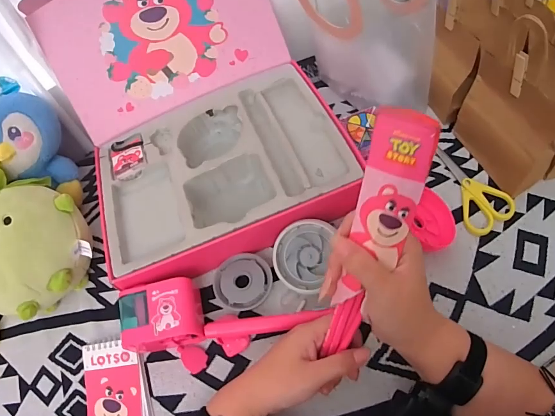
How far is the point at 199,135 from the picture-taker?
55.6cm

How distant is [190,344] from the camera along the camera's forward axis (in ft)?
1.401

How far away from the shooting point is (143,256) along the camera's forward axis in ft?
1.444

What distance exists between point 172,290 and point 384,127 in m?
0.280

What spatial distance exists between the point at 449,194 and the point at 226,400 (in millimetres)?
356

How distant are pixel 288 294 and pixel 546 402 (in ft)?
1.005

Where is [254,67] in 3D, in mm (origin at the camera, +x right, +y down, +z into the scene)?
(-28, -204, 542)

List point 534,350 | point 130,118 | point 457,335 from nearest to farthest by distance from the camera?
point 457,335 < point 534,350 < point 130,118

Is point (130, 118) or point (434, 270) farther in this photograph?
point (130, 118)

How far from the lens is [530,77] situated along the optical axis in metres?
0.355

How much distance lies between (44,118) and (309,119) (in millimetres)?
369

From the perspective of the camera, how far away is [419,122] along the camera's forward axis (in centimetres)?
24.9

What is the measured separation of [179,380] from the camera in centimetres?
41.1

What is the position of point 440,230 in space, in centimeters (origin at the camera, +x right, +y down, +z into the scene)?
(19.3, 2.2, 43.7)

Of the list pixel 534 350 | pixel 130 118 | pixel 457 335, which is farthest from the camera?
pixel 130 118

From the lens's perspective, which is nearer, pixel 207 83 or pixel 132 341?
pixel 132 341

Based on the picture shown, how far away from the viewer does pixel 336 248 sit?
0.976 feet

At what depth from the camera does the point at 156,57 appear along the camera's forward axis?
1.663 feet

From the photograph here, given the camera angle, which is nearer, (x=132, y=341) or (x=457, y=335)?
(x=457, y=335)

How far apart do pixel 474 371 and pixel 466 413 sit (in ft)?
0.134

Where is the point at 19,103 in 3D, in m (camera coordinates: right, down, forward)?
(-0.352, -0.158, 0.450)

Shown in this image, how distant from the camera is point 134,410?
388 millimetres

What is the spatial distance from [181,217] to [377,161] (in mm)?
266
